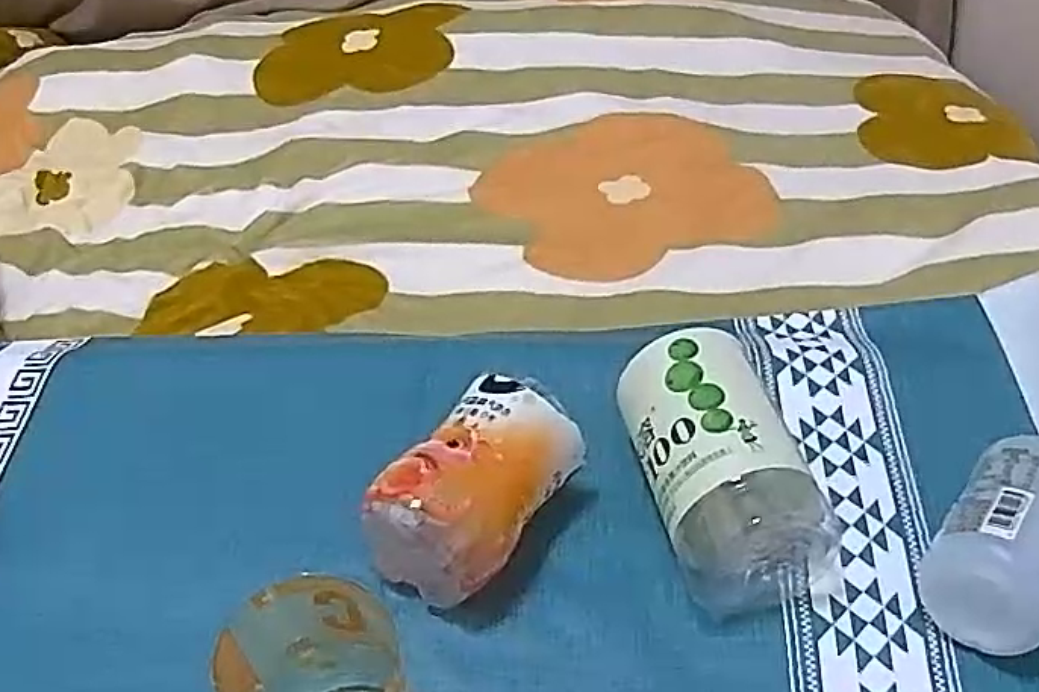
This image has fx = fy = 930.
Q1. Consider two statements: the green-dotted white bottle located at (739, 500) is to the right of the cup, and the green-dotted white bottle located at (739, 500) is to the left of the cup. Which statement fails, the first claim or the second claim?
A1. the second claim

Q2. The cup would fall on which page of a book spread, right or left, if the image is printed as-is?
A2. left

Q3. If the photo were read like a map with north at the top, which of the green-dotted white bottle located at (739, 500) or the cup would be further south?
A3. the cup

Q4. If the image is read out row by row starting from the top, is the cup reached before the green-dotted white bottle located at (739, 500)?
A4. no

